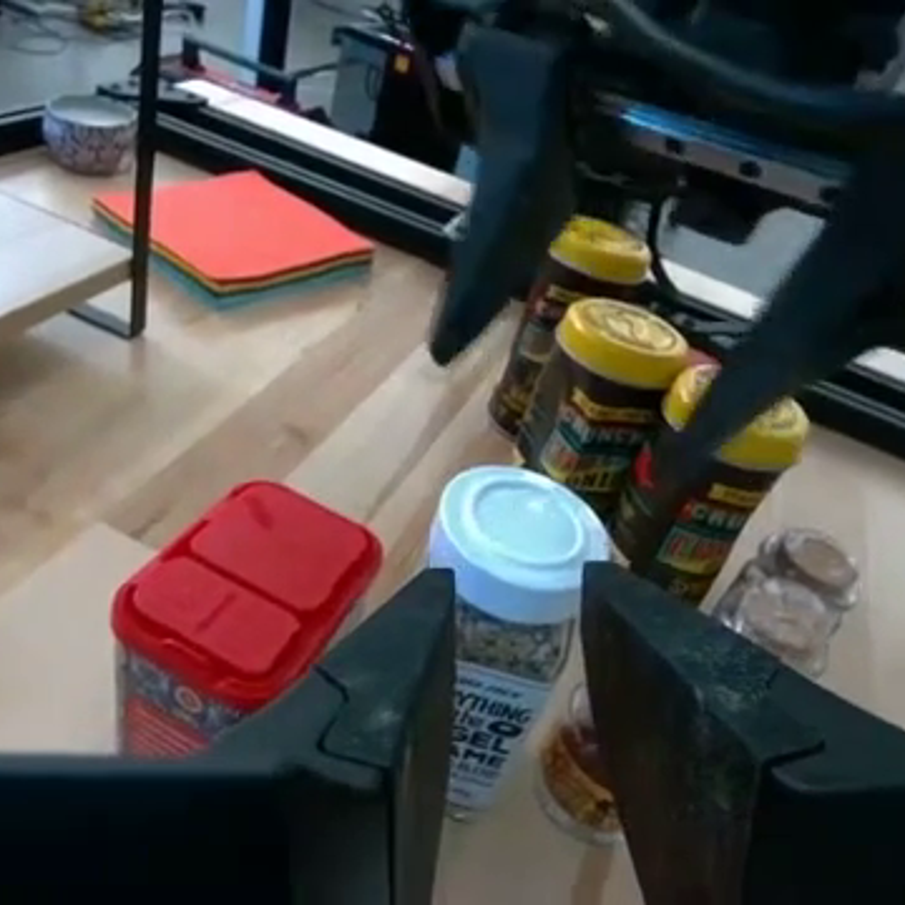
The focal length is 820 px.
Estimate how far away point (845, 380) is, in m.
0.544
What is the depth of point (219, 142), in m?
0.611
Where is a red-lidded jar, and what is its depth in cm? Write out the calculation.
Pixel: (232, 607)
Edges: (119, 713), (341, 517)
Apparent span = sqrt((341 - 119)^2 + (713 - 517)^2) = 296 px
Physical span ≈ 7.5 cm
Depth = focal length * physical span / apparent span = 820 * 7.5 / 296 = 20.8 cm
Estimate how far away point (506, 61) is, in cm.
19.5
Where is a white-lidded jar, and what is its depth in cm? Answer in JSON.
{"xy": [516, 531], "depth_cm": 20.4}
